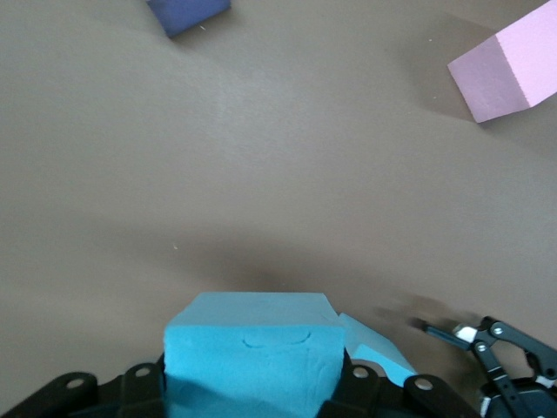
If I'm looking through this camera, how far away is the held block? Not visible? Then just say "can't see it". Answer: 116mm
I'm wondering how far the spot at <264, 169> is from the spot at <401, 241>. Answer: 143mm
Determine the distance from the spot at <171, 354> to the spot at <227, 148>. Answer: 205mm
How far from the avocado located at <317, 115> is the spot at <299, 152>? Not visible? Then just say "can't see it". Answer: can't see it
